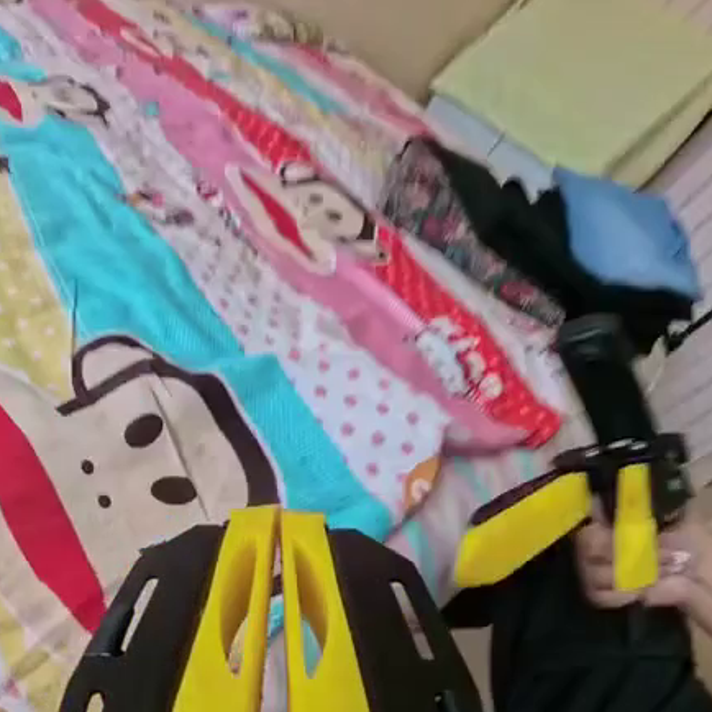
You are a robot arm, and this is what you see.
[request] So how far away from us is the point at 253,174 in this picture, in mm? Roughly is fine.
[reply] 602 mm.
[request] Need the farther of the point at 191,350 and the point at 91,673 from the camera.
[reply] The point at 191,350.
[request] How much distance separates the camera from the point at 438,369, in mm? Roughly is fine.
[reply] 472 mm.
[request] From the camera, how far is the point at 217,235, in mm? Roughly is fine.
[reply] 465 mm.
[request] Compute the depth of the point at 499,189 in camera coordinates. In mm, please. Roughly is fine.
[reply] 695 mm.
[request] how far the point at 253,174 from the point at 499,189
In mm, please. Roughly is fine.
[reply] 350 mm.
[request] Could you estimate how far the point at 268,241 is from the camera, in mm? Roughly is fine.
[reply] 500 mm.
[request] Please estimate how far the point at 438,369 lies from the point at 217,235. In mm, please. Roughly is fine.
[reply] 257 mm.
